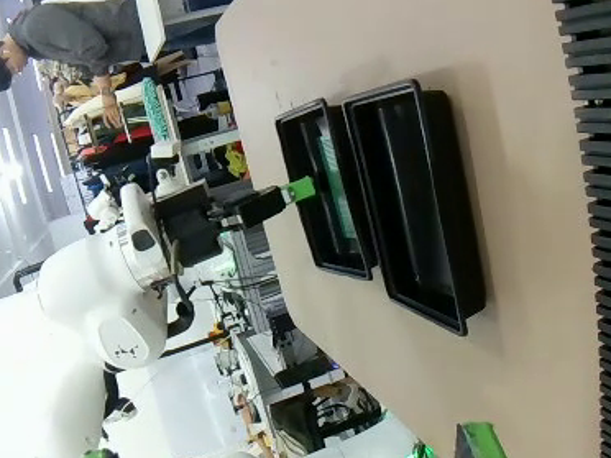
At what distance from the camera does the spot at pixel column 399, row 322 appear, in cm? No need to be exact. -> 63 centimetres
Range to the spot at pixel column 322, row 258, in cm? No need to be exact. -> 72 centimetres
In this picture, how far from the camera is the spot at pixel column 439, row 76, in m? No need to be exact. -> 0.42 metres
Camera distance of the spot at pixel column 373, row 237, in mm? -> 542 millimetres
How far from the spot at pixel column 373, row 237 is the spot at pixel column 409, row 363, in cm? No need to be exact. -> 17 centimetres
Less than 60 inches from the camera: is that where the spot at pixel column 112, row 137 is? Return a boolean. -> false
